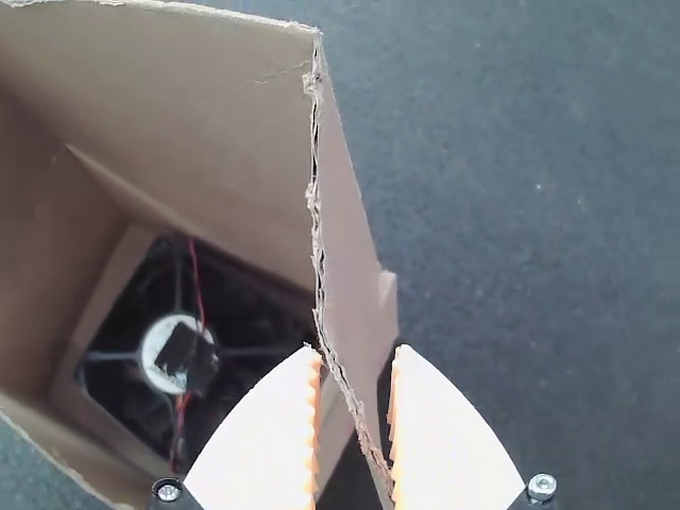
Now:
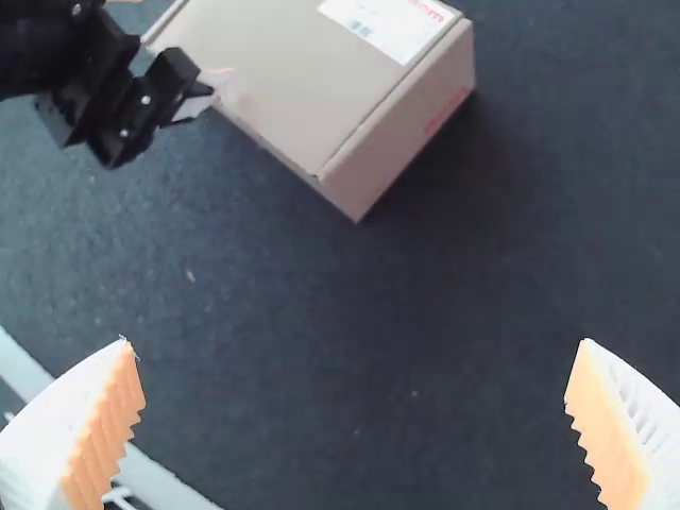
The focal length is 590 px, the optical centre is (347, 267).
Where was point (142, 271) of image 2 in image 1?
out of view
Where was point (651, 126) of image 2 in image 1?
[633, 442]
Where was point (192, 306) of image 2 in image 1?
out of view
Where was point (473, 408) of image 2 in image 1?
out of view
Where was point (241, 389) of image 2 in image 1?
out of view
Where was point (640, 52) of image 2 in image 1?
[634, 324]
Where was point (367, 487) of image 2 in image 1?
out of view
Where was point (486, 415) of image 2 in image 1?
out of view
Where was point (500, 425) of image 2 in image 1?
out of view
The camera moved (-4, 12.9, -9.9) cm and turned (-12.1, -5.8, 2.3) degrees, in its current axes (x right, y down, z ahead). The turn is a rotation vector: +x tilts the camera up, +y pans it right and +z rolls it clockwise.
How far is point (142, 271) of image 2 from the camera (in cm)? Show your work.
In image 1: out of view, so can't triangulate
Depth ~ 40.8 cm
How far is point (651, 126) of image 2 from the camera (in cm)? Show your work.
In image 1: (633, 442)
Lens distortion: too large to triangulate
Depth ~ 34.8 cm
